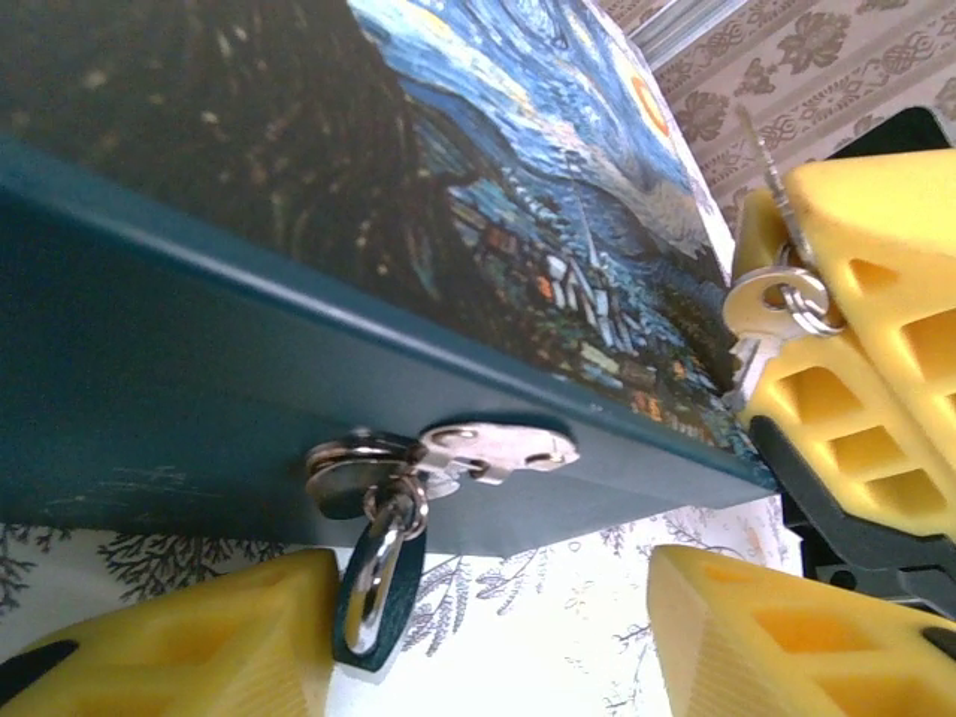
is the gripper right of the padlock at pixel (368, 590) yes
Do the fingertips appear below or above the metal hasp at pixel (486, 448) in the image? below
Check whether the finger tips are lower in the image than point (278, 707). no
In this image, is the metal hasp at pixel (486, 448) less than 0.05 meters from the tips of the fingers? yes
